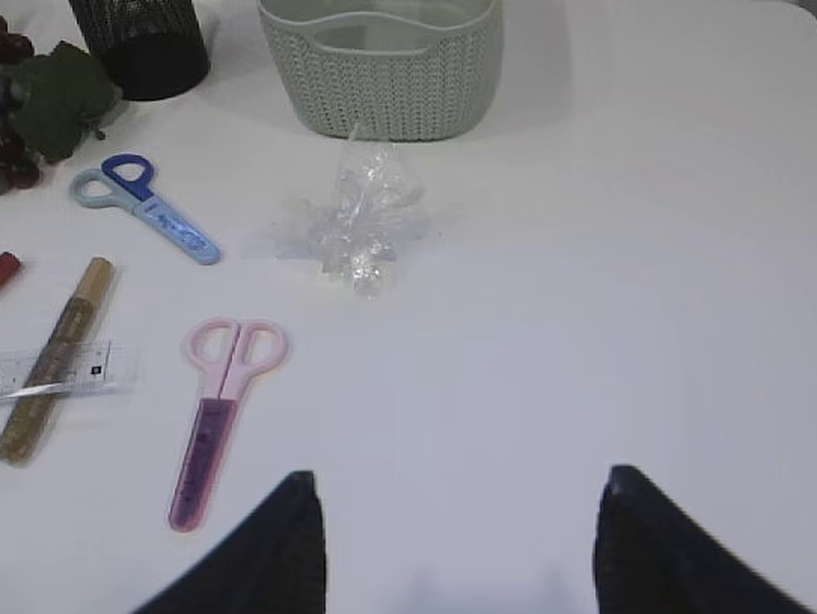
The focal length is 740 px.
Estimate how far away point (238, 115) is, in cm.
53.7
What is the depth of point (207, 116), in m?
0.54
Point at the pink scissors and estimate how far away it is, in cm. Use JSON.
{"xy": [228, 376], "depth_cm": 39.5}
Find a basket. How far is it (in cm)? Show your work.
Pixel: (403, 71)
Edge pixels: (279, 70), (499, 70)
Size in pixels = 499 − 279 = 220 px
True size ≈ 14.7 cm
Distance from the camera = focal length × true size ÷ size in pixels = 740 × 14.7 ÷ 220 = 49.4 cm
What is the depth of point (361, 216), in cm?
47.5
